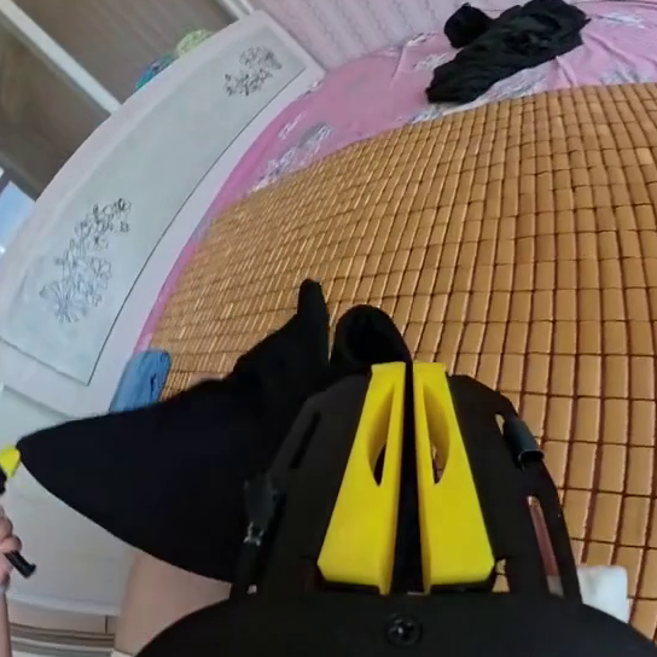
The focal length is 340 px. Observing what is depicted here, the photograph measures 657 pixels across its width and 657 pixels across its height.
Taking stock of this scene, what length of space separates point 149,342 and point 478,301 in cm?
83.2

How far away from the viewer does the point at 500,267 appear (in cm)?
31.2

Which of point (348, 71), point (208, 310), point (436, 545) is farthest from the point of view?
point (348, 71)

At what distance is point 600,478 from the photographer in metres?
0.17

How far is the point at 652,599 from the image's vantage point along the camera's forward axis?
9.9 centimetres

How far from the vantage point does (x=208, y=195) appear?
3.586ft

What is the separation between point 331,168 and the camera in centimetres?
68.7

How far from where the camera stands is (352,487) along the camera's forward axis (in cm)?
7.0

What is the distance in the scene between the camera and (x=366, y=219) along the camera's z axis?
49.6 centimetres

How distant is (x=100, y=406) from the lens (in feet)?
2.73

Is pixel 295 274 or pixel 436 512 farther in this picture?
pixel 295 274

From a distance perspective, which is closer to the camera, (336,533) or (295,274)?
(336,533)

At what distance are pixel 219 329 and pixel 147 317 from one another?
47.8 cm

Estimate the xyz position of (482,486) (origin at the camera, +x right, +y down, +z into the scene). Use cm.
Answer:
(3.3, 3.5, 6.4)

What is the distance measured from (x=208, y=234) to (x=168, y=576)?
2.836 feet

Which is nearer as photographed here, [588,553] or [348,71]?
[588,553]

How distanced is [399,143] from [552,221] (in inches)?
15.04

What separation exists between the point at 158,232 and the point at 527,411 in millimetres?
1084

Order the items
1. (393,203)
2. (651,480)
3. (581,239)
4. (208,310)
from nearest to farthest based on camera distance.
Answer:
1. (651,480)
2. (581,239)
3. (393,203)
4. (208,310)

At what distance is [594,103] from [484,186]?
0.25m

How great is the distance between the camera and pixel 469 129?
1.578 feet

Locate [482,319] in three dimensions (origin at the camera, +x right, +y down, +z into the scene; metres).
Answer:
(0.144, -0.011, 0.296)

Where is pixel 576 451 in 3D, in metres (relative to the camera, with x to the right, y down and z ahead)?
(0.174, 0.086, 0.186)
